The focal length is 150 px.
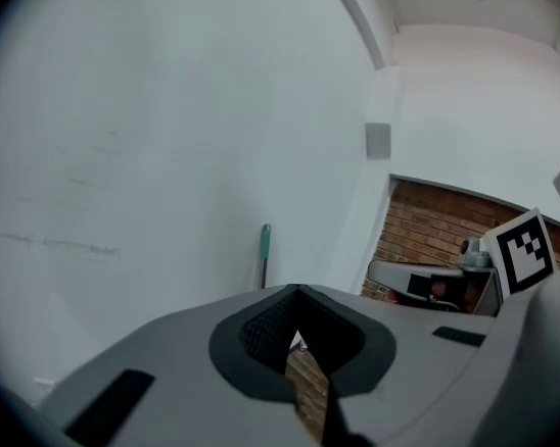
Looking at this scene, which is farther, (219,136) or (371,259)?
(371,259)

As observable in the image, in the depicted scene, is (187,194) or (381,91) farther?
(381,91)

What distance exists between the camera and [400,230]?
80.3 centimetres

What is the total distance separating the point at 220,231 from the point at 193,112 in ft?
0.838

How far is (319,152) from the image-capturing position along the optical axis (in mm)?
496

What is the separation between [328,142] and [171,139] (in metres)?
0.498

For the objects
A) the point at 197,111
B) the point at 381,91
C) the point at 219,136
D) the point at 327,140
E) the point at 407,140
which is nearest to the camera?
the point at 197,111

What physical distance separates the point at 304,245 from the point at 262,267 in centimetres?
21.8

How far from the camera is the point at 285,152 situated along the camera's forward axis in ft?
1.320

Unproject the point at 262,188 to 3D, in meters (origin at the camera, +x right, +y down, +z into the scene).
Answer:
(-0.047, -0.091, 0.394)

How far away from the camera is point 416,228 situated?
2.404 feet

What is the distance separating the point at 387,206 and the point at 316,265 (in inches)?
24.25

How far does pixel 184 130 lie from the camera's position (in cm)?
23.2

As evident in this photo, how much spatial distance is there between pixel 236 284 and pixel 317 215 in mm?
386

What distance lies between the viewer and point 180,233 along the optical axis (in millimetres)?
293

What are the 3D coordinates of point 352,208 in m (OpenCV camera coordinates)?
(0.410, -0.081, 0.818)

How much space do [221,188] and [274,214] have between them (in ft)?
0.586

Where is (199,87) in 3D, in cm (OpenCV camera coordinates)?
(-15.8, -25.1, 21.2)

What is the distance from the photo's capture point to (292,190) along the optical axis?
472 millimetres

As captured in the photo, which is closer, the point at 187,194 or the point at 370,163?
the point at 187,194

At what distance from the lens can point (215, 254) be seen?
0.364 m

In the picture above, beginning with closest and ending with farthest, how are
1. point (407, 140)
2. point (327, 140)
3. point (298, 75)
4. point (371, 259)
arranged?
1. point (298, 75)
2. point (327, 140)
3. point (407, 140)
4. point (371, 259)

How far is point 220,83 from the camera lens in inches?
9.06
